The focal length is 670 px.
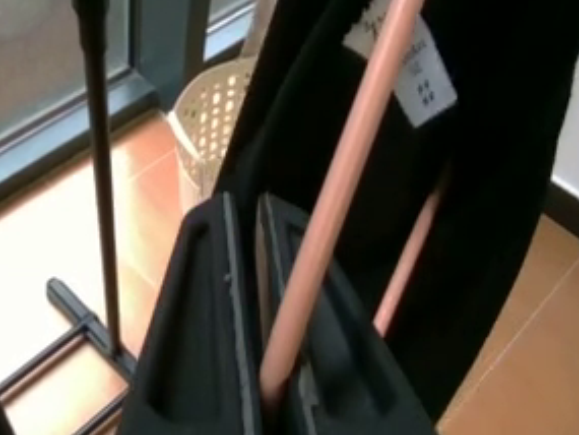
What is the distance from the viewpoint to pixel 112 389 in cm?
115.8

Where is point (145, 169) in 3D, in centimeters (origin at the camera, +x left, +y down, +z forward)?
(33.8, -11.2, 150.6)

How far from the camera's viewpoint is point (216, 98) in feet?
4.356

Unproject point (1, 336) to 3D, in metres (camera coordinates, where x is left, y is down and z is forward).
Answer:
(0.545, 0.222, 1.175)

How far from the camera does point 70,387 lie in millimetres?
1143

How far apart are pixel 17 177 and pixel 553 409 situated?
1.161 meters

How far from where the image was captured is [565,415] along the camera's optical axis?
129.3 centimetres

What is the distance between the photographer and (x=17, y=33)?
4.103 feet

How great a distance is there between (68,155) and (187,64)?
338mm

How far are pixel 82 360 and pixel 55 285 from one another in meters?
0.163

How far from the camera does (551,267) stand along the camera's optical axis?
151.6 centimetres

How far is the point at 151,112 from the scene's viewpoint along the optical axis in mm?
1601

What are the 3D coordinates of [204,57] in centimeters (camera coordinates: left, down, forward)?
(21.1, -38.2, 158.5)

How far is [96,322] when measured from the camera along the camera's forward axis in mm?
1209

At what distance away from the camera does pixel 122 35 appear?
1.494 metres

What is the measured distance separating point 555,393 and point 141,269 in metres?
0.837
